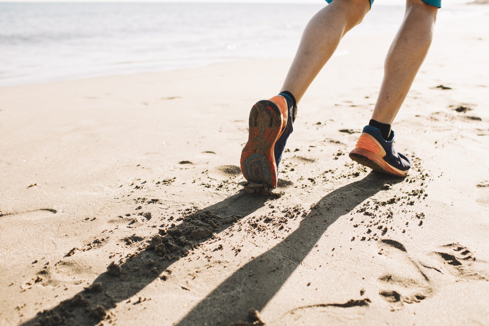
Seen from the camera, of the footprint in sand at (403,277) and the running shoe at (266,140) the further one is the running shoe.
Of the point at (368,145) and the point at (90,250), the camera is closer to the point at (90,250).
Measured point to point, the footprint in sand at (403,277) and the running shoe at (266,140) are 53 cm apart.
